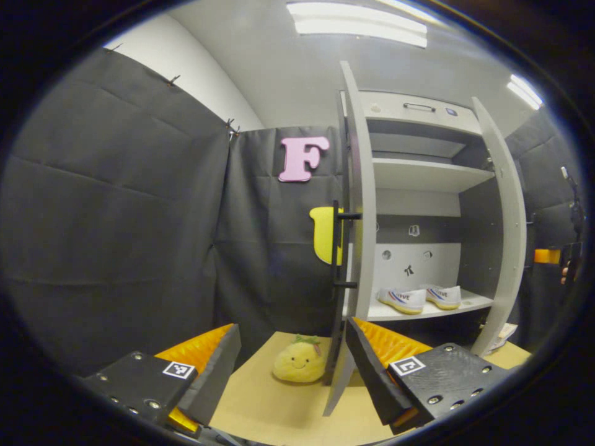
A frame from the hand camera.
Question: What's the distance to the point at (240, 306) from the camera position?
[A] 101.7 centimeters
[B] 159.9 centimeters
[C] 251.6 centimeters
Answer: [A]

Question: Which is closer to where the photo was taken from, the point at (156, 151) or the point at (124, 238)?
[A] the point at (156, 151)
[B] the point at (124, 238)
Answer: [B]

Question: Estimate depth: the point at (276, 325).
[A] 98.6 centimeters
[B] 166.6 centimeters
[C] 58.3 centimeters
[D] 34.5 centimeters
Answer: [A]

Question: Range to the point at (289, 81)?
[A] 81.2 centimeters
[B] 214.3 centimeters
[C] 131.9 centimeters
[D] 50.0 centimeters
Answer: [B]

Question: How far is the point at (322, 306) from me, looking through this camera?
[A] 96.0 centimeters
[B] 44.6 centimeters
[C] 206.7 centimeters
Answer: [A]

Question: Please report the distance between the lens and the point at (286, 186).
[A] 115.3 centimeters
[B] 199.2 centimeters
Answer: [A]

